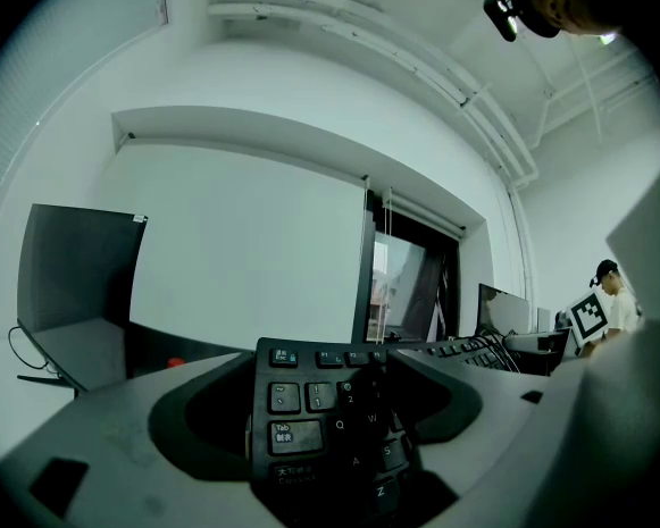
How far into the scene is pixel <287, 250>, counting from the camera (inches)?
22.9in.
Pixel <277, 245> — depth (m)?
Estimated at 0.572m.
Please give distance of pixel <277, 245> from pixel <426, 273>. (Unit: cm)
Straight line: 100.6cm.
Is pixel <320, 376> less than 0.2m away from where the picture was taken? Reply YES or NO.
YES.
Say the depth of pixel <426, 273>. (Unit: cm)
Roughly 110.4cm.
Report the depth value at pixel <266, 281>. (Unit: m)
The depth is 0.537m.
